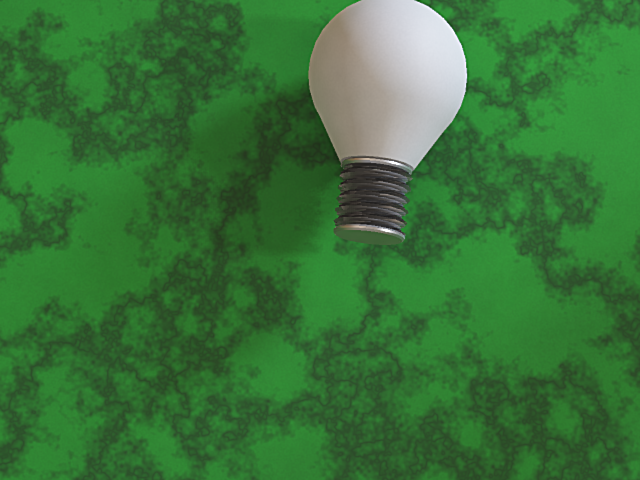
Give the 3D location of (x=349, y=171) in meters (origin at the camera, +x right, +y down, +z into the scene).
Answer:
(0.010, -0.024, 0.635)

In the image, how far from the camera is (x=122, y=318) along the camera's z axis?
2.162 ft

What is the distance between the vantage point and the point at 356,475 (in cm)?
64.8

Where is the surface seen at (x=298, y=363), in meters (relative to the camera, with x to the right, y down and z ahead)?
(-0.008, 0.044, 0.656)

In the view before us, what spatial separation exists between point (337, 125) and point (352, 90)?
1.6 cm

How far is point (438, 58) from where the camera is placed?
0.625m

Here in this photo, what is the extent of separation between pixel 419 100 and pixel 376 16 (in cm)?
3.3

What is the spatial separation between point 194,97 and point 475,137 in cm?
10.5

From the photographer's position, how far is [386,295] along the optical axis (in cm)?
66.1

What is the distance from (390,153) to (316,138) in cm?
5.1

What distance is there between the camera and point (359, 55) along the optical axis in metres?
0.621

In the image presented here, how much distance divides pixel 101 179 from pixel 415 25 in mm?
131

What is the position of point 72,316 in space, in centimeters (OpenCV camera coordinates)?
(-8.9, 2.8, 65.9)

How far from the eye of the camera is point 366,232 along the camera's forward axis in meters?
0.628

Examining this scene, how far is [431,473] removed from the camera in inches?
25.53

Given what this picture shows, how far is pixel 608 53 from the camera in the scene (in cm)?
67.8

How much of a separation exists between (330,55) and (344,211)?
0.177 feet

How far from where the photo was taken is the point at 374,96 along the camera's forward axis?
2.038 feet
